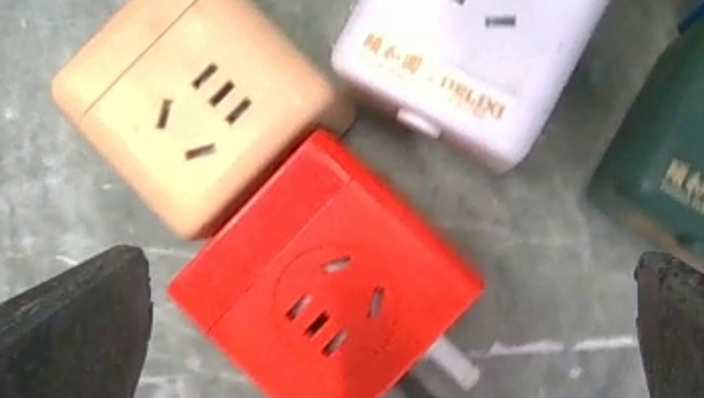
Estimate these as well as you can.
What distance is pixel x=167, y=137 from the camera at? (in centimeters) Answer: 22.7 cm
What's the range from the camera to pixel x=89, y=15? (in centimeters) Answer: 29.1 cm
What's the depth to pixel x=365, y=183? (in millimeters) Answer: 219 mm
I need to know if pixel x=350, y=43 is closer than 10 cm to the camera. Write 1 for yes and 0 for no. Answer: 0
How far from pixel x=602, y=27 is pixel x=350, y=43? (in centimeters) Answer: 9.4 cm
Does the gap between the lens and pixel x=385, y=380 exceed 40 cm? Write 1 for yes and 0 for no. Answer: 0
